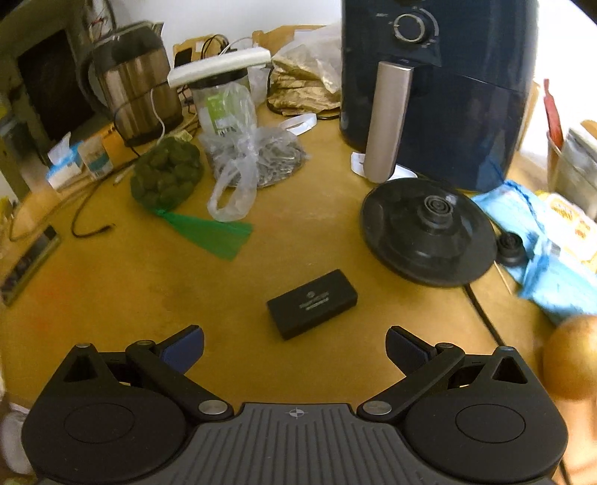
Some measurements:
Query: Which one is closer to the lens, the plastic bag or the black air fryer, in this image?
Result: That's the black air fryer.
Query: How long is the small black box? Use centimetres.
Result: It measures roughly 6.9 centimetres.
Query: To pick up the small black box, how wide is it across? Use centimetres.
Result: Maybe 3.4 centimetres.
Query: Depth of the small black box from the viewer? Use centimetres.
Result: Roughly 21.5 centimetres from the viewpoint.
